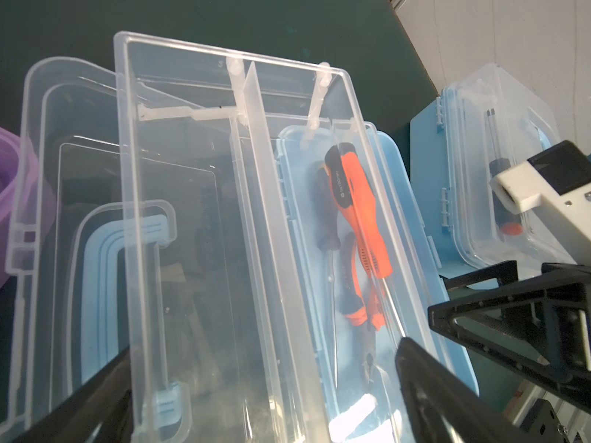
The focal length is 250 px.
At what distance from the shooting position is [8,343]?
0.503 feet

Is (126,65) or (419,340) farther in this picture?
(419,340)

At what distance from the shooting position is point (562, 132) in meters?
0.430

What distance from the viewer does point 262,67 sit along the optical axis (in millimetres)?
145

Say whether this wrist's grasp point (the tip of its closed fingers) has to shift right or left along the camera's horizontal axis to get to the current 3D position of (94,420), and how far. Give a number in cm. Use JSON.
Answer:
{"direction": "left", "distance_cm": 4.6}

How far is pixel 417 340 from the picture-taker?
0.619 ft

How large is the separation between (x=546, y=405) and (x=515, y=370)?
342 millimetres

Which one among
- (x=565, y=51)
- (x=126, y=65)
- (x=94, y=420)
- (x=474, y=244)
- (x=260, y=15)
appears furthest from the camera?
(x=565, y=51)

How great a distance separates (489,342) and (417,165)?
27.2 cm

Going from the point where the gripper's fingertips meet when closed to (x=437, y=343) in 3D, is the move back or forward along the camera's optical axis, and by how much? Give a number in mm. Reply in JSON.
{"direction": "forward", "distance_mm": 97}

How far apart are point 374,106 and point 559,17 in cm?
29.4

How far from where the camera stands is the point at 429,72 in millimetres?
557

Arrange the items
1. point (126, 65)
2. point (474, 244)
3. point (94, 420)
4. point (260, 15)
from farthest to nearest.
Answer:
point (260, 15)
point (474, 244)
point (126, 65)
point (94, 420)

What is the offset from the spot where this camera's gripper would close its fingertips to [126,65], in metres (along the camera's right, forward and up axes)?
(-0.075, 0.017, 0.120)

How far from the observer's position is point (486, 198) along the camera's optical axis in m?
0.310

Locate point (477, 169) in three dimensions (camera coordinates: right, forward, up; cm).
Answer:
(22.2, 32.4, 6.1)

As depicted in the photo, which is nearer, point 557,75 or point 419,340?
point 419,340

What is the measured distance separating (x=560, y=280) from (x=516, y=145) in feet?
0.767

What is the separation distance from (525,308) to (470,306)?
40 mm

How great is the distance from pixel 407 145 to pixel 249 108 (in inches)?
13.84

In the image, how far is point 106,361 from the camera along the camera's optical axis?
0.171 m

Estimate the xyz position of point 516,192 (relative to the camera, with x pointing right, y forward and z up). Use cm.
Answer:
(15.9, 19.4, 2.0)

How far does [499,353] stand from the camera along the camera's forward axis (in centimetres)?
16.8

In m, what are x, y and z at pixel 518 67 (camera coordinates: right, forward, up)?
(0.379, 0.452, 0.248)

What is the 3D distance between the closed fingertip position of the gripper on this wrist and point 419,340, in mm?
136

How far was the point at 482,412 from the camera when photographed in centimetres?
6.7

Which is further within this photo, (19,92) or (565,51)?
(565,51)
